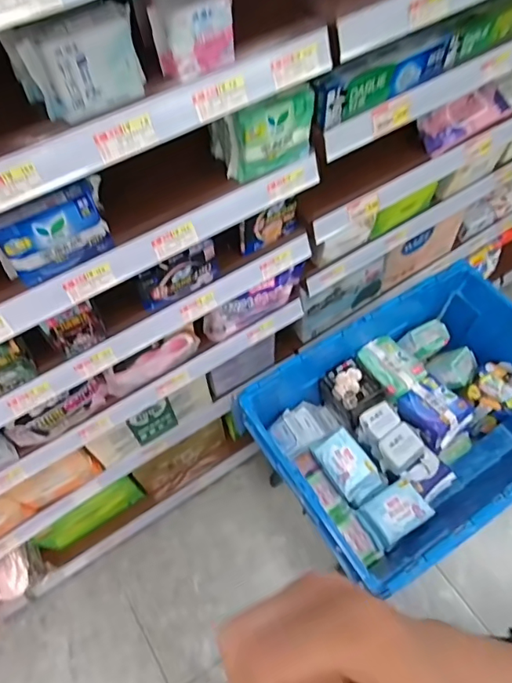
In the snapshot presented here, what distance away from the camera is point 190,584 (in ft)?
4.74

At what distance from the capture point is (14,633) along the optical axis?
1383 millimetres

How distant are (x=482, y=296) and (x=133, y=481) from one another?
38.34 inches

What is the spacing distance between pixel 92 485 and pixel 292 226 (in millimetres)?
763

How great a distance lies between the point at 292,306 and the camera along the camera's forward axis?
1020 millimetres

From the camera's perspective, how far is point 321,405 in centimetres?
114.3

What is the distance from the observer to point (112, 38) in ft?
1.46

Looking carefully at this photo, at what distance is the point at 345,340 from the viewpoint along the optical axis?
3.318 ft

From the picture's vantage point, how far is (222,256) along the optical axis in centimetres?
84.1

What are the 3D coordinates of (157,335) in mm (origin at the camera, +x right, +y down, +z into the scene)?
(-167, -11, 816)

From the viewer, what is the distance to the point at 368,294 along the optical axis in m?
1.28

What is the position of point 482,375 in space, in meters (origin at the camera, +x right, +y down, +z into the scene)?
(0.488, 0.072, 1.056)

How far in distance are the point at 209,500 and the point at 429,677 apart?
4.525ft

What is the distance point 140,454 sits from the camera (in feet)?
3.81

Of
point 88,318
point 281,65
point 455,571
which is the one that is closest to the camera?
point 281,65

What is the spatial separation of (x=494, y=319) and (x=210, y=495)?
3.176 ft

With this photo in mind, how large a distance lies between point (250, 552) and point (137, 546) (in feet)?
1.12

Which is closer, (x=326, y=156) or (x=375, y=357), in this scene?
(x=326, y=156)

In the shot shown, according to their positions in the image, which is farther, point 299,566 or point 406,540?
point 299,566

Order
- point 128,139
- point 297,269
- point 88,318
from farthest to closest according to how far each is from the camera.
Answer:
point 297,269, point 88,318, point 128,139

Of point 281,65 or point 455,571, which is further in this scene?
point 455,571

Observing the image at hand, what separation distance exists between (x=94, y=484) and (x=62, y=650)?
2.063 ft

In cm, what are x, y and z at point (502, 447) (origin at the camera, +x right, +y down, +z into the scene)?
(56.9, 24.4, 113.5)
